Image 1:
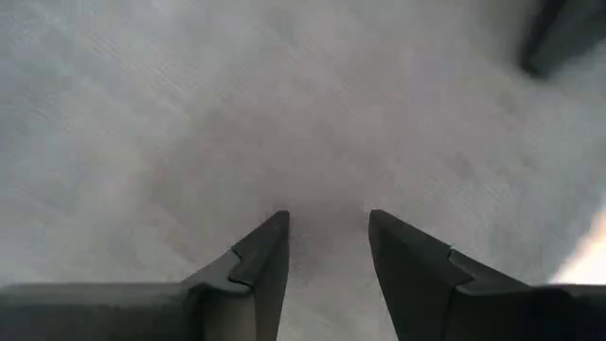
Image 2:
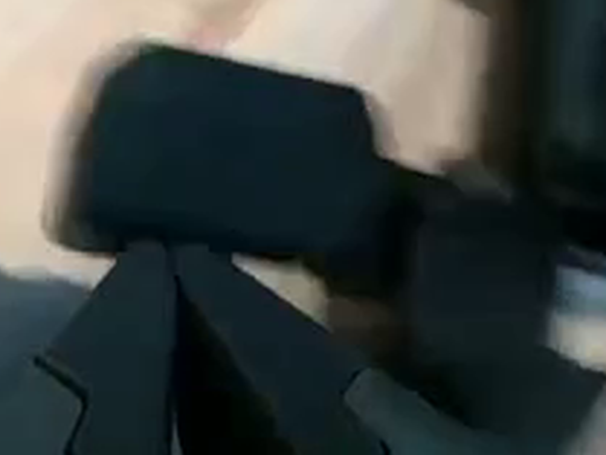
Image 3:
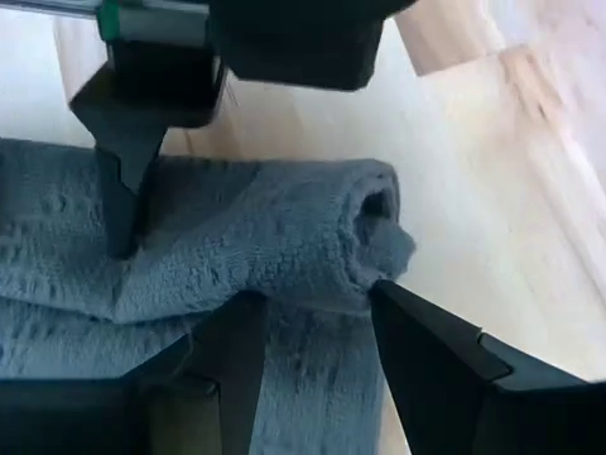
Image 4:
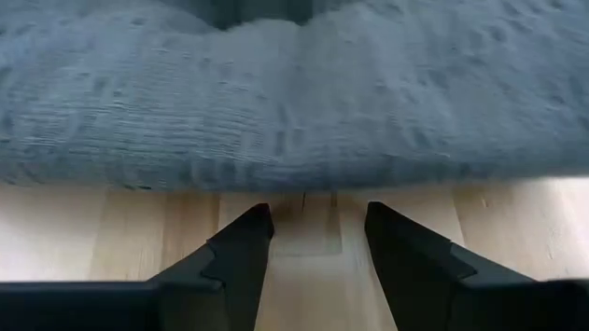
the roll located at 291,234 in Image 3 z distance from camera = 11.2 centimetres
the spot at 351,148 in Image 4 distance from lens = 9.2 centimetres
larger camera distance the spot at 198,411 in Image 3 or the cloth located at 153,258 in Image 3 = the cloth located at 153,258 in Image 3
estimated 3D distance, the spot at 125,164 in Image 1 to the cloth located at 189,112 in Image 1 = 3.3 centimetres
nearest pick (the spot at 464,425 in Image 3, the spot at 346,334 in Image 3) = the spot at 464,425 in Image 3
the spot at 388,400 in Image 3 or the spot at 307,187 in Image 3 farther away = the spot at 388,400 in Image 3
